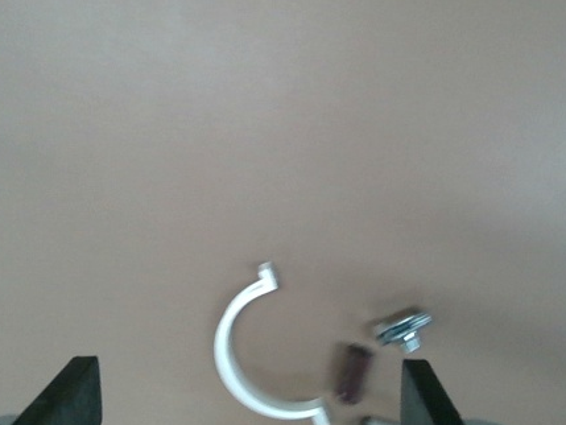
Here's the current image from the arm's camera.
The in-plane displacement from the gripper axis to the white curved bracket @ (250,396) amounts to 3 cm to the left and 20 cm down.
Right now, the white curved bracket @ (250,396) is 45 cm from the gripper tips.
